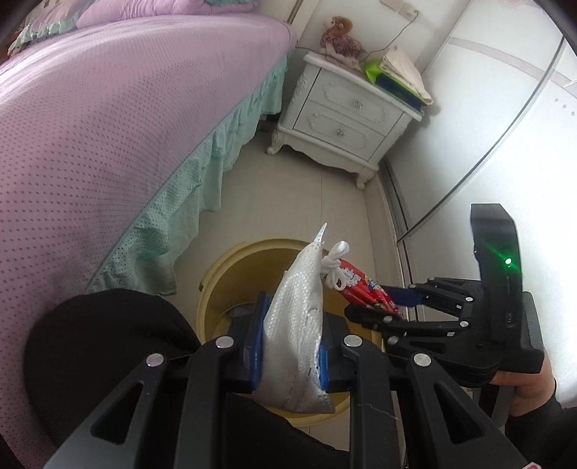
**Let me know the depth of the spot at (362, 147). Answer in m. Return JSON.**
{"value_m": 0.864}

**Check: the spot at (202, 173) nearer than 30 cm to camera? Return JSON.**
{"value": false}

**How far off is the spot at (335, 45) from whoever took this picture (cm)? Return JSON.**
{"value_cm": 72.2}

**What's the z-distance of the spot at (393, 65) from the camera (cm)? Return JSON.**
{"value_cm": 59.6}

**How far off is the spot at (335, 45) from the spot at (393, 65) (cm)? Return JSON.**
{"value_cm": 29.0}

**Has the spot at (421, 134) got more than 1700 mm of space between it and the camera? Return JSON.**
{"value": false}

